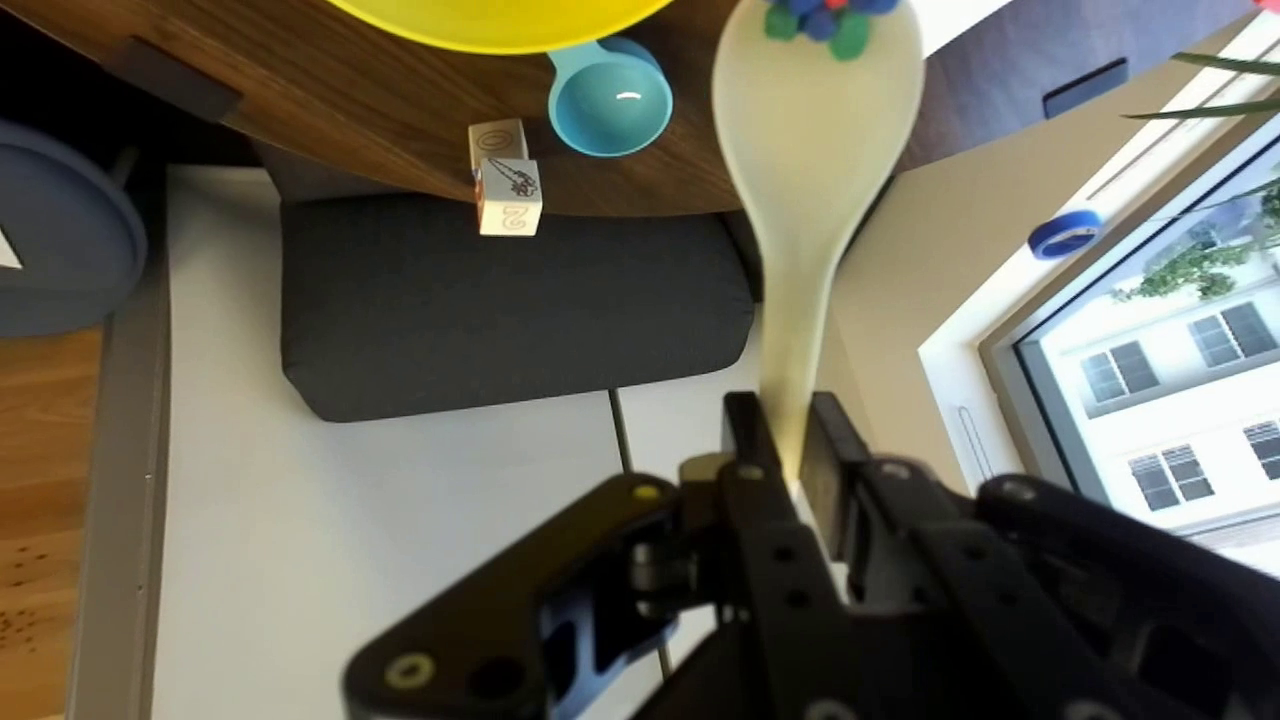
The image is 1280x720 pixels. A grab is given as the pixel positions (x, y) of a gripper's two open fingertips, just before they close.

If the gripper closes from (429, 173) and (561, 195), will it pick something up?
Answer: Yes

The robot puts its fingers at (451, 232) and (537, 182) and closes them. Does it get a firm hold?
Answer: No

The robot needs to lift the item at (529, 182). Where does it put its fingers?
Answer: [[453, 171], [551, 174]]

